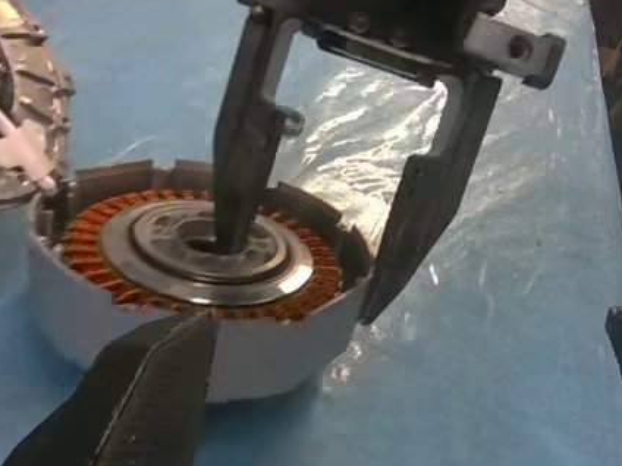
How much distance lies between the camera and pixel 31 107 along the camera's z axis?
0.17 metres

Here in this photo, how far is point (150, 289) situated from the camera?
0.491 feet

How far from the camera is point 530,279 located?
0.27 meters

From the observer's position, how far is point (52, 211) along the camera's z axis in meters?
0.17

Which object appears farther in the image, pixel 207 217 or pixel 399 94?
pixel 399 94

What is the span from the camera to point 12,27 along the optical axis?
0.570 ft

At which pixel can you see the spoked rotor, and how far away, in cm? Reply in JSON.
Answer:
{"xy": [217, 258], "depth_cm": 16.6}

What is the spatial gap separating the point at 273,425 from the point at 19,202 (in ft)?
0.31

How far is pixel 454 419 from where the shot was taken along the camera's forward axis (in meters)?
0.19

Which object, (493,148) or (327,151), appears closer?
(327,151)

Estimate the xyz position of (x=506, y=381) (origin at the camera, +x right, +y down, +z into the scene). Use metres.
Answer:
(0.074, 0.056, 0.209)

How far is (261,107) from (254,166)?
0.054ft

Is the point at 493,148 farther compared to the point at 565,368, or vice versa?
the point at 493,148

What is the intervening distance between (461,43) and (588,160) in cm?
30.4

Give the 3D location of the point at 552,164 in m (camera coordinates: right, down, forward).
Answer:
(0.160, -0.045, 0.373)

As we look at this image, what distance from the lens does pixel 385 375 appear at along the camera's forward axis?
0.642 ft

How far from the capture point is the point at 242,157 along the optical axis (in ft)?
0.52

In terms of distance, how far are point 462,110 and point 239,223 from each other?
0.07 m
